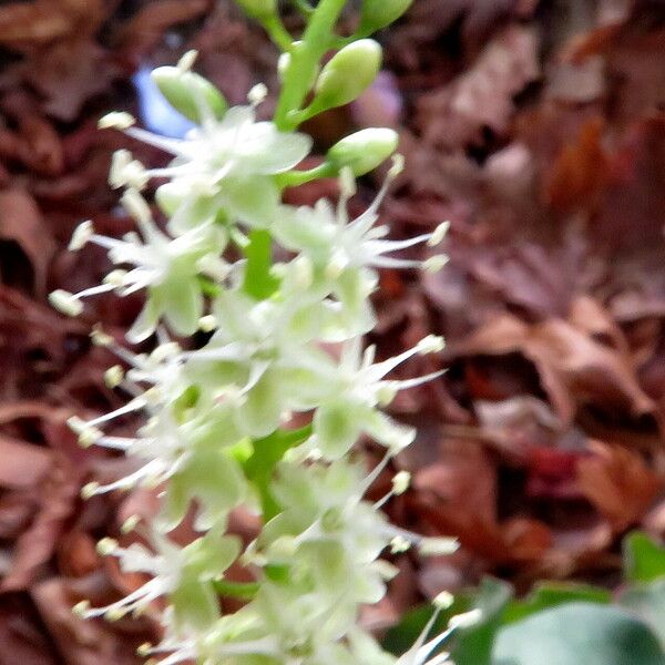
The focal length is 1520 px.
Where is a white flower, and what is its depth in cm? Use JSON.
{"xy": [224, 162], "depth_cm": 11.9}
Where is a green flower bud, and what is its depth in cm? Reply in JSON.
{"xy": [188, 92], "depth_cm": 12.5}
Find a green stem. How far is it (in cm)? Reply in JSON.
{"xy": [305, 175], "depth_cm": 12.2}
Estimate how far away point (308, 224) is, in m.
0.12
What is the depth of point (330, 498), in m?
0.12
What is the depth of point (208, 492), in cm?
12.2
